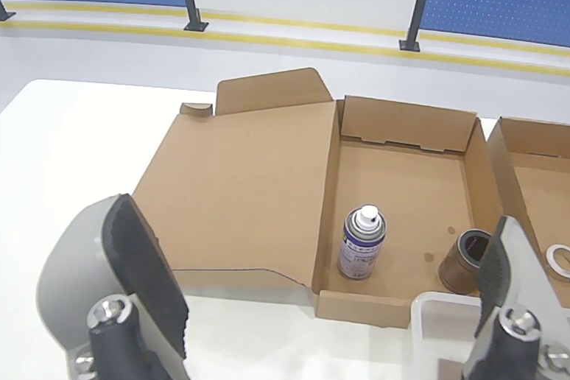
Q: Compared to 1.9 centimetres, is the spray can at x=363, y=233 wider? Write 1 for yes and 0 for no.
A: 1
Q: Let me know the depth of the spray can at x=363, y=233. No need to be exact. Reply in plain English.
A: The z-distance from the camera to the spray can at x=363, y=233 is 35 centimetres.
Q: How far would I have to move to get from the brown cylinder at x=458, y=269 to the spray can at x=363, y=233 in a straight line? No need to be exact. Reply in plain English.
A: The actual distance between the brown cylinder at x=458, y=269 and the spray can at x=363, y=233 is close to 13 centimetres.
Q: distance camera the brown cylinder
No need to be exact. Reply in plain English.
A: The brown cylinder sits 39 centimetres from the camera.
